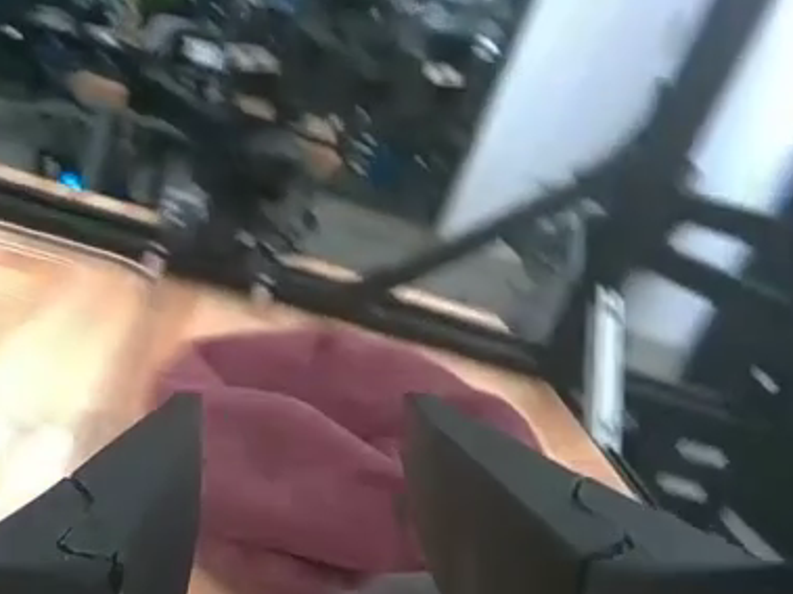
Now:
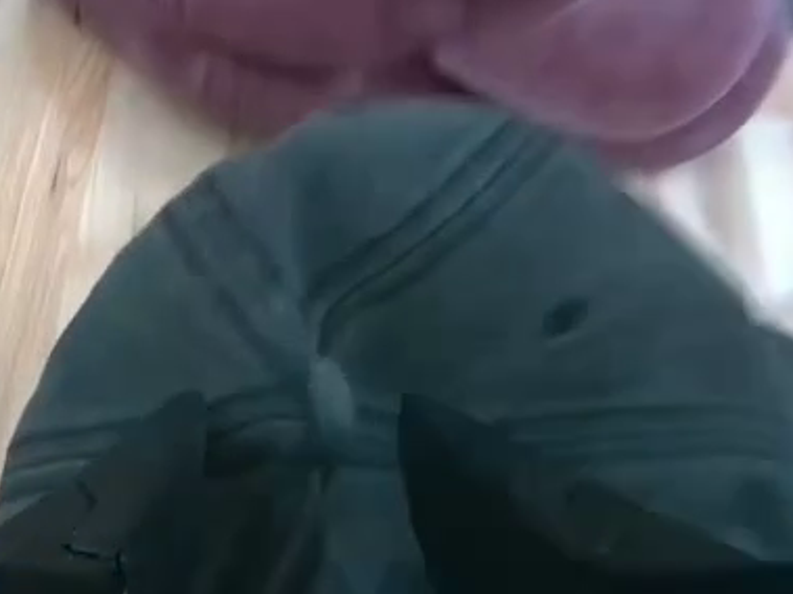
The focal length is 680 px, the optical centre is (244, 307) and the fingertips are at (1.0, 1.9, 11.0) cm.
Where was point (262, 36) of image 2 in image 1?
[318, 547]
